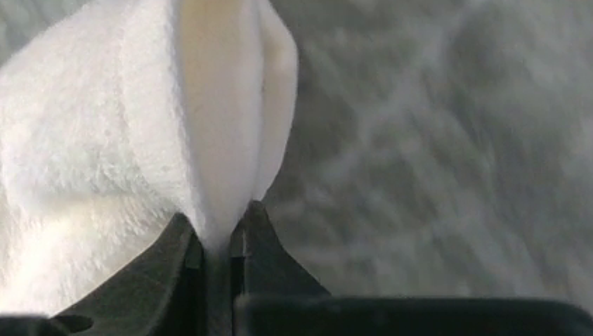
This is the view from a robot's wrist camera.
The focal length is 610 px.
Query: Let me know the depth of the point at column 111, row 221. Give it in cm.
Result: 15.3 centimeters from the camera.
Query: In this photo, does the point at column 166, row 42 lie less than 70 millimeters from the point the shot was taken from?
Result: No.
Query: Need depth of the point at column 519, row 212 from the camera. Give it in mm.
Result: The camera is 162 millimeters from the point at column 519, row 212.
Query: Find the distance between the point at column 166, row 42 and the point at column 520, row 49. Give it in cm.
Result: Roughly 8.8 centimeters.
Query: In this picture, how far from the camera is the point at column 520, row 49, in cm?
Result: Roughly 15.5 centimeters from the viewpoint.
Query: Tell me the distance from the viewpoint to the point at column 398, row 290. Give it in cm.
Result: It's about 17.7 centimeters away.
